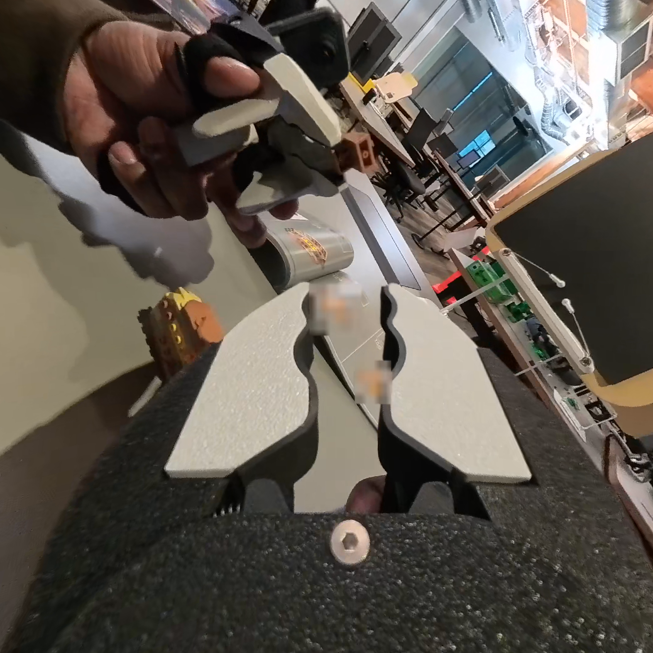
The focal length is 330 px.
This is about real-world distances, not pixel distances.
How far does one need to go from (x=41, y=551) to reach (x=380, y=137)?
2613mm

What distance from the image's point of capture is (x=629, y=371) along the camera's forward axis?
41.9 centimetres

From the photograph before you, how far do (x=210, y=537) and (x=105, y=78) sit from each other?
0.236m

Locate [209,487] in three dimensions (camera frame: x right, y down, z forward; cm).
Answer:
(-2.1, 2.9, 6.4)

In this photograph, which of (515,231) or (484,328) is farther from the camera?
(484,328)

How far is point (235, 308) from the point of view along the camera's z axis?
11.23 inches

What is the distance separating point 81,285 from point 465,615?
0.796 ft

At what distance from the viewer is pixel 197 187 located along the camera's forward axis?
0.690ft

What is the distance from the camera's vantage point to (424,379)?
8.4 centimetres

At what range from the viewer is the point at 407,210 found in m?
4.634

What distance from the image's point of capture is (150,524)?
0.059 meters

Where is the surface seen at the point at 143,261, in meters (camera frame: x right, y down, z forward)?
(-0.130, -0.049, 0.249)

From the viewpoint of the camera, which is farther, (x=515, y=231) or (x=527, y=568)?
(x=515, y=231)

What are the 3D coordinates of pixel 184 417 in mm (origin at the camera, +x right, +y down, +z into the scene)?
(-30, 19, 76)

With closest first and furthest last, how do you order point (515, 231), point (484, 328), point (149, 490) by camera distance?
point (149, 490) → point (515, 231) → point (484, 328)

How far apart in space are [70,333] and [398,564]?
0.210 metres

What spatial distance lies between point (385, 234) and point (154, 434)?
64.5 cm

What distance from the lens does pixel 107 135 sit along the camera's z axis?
0.645 ft

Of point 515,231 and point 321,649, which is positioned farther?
point 515,231

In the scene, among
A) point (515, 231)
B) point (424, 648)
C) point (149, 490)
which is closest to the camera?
point (424, 648)

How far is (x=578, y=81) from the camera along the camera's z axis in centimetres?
449.5

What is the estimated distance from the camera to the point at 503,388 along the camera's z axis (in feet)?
0.263

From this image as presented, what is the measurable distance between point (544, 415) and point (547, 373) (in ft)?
6.388
